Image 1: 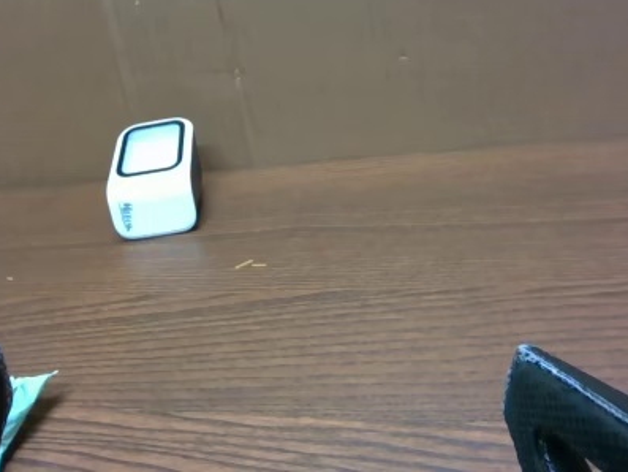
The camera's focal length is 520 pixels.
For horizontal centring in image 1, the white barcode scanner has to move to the right.
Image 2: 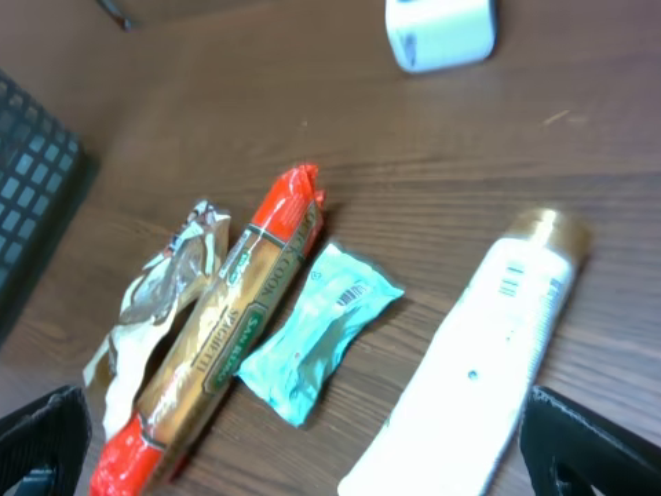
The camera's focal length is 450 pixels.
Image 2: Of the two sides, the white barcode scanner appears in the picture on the right.
